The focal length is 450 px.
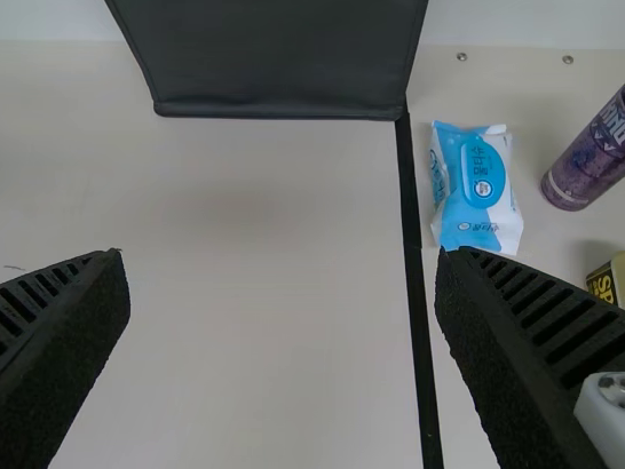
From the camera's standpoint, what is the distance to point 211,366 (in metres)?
0.418

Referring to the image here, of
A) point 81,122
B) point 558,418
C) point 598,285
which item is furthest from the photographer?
point 81,122

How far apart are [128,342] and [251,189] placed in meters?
0.200

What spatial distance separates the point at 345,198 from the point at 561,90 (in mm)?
326

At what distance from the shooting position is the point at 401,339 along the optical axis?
1.417 feet

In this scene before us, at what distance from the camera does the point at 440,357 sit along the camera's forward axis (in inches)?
16.75

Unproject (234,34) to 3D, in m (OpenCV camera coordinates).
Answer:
(-0.076, -0.193, 0.432)

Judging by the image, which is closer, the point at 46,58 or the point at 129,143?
the point at 129,143

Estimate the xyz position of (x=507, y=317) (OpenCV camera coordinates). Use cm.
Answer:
(3.7, 1.6, 8.4)

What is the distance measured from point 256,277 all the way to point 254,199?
0.295 ft

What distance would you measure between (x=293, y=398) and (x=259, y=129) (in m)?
0.303

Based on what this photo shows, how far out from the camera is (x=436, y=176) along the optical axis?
485 mm

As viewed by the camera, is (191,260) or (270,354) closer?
(270,354)

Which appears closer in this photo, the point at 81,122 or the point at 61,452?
the point at 61,452

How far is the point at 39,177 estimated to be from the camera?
0.501 metres

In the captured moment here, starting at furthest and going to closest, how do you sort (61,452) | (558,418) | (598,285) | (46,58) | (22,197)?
(46,58), (22,197), (598,285), (61,452), (558,418)

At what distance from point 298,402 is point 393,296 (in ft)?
0.446

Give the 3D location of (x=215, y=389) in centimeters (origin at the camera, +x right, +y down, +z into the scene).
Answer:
(-8.8, 14.1, 41.0)

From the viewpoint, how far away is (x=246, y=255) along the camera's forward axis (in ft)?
1.527

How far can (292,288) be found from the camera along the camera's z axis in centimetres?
45.1

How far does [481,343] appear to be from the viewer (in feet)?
0.284

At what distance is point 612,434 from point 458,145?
435mm

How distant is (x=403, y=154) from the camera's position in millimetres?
521
